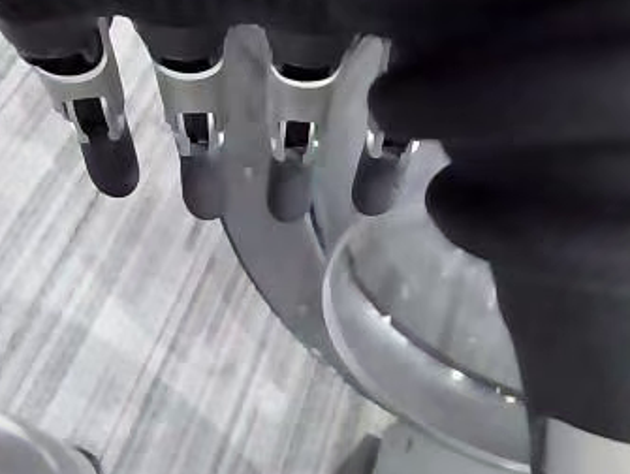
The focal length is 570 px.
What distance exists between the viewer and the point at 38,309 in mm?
565

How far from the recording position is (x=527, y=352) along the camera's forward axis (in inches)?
2.66

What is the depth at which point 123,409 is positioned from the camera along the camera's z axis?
568 mm

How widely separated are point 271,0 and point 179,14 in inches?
0.61

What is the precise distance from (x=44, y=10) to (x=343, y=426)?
65.5 cm

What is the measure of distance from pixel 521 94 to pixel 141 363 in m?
0.596

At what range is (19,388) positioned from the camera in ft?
1.740

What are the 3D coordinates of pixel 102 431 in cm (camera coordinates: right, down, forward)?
(-21.1, 19.4, 55.0)

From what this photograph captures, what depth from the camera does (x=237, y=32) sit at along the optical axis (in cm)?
17.9

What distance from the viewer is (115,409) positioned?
1.852 feet

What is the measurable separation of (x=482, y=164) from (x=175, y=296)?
0.609m

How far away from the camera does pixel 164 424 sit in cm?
58.3

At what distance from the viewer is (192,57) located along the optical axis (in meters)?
0.130

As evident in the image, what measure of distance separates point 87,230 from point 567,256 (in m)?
0.623

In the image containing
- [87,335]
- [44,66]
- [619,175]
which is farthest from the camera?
[87,335]

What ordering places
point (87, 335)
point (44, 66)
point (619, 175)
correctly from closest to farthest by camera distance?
1. point (619, 175)
2. point (44, 66)
3. point (87, 335)

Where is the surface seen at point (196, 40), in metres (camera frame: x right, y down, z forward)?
(-0.025, -0.040, 0.122)

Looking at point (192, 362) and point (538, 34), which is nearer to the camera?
point (538, 34)

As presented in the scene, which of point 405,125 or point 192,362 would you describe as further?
point 192,362

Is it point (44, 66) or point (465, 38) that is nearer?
point (465, 38)

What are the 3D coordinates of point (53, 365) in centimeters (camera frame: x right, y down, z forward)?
(-25.7, 12.8, 55.1)

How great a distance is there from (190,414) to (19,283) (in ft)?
0.717

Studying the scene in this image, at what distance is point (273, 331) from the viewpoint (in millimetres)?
688
